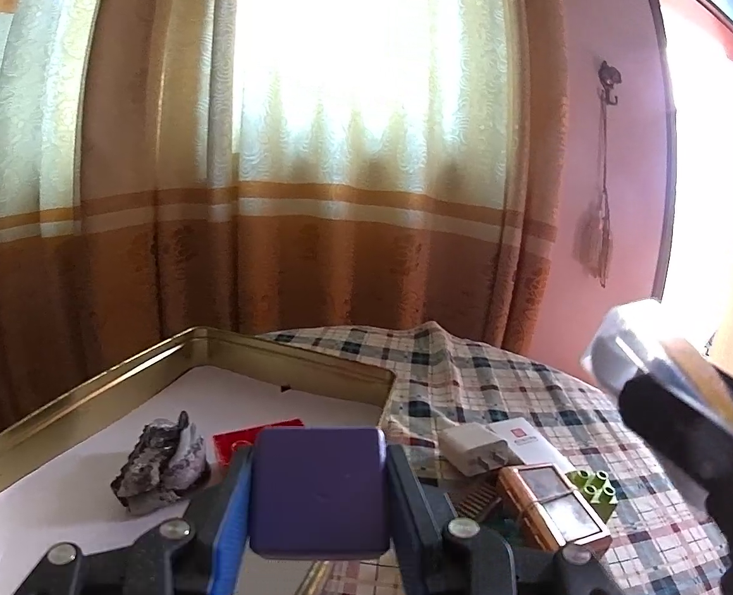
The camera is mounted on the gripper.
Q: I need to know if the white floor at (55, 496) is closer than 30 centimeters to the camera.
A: yes
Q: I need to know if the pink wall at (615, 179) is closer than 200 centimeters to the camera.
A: yes
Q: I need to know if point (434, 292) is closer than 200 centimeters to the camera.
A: yes
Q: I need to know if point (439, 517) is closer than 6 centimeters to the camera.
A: no
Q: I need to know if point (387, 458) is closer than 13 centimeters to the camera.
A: yes
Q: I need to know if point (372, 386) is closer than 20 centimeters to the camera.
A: no
